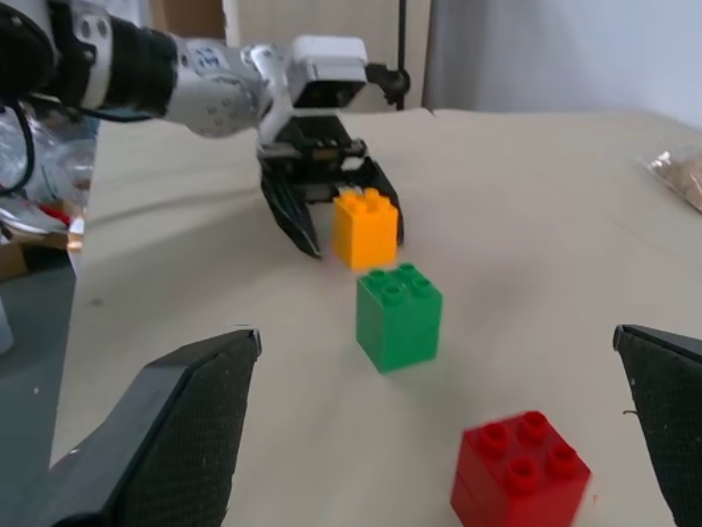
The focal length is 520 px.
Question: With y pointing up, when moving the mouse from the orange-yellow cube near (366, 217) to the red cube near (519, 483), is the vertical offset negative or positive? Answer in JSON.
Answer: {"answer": "negative"}

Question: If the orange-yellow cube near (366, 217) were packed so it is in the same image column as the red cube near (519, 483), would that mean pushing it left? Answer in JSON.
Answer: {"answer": "no"}

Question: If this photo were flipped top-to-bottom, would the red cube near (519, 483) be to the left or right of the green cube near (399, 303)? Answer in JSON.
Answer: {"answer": "right"}

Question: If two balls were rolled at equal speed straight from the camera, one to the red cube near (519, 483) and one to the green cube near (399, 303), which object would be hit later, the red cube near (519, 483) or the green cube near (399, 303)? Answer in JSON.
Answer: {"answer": "the green cube"}

